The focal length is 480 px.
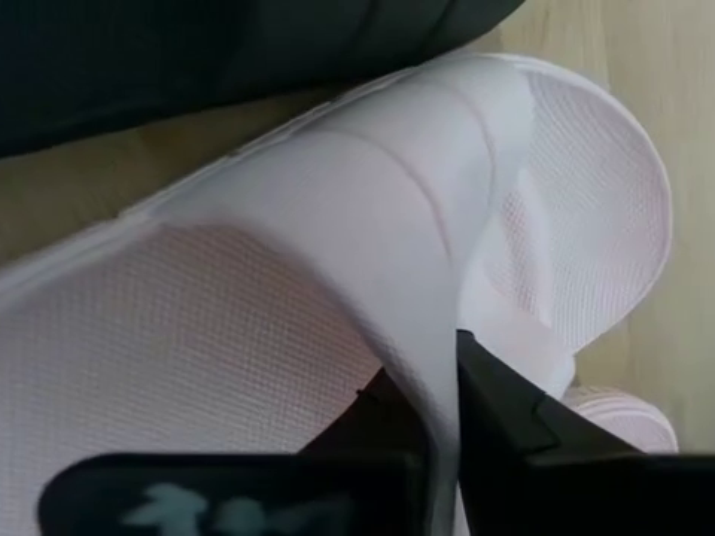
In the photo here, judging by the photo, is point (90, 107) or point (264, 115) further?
point (264, 115)

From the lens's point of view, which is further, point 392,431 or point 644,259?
point 644,259

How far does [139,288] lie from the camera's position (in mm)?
139

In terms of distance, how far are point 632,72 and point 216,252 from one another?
0.193 metres

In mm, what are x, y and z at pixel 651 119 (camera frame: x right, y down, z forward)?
(137, -69, 215)

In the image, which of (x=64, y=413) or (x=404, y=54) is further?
(x=404, y=54)

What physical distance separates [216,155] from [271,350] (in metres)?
0.063

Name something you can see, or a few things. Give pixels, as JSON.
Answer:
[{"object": "pink slide", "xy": [283, 268]}]

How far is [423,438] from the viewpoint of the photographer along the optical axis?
0.207ft

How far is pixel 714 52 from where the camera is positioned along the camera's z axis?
0.221 meters

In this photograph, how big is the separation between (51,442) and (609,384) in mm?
246

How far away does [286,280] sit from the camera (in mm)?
144

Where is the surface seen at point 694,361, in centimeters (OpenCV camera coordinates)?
(20.3, 5.6, 27.4)

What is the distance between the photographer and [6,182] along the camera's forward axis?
13.3cm

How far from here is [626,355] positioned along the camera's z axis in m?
0.246

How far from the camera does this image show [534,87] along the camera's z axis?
0.172 metres

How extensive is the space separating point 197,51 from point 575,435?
0.137 m

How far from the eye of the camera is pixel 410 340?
0.093 meters
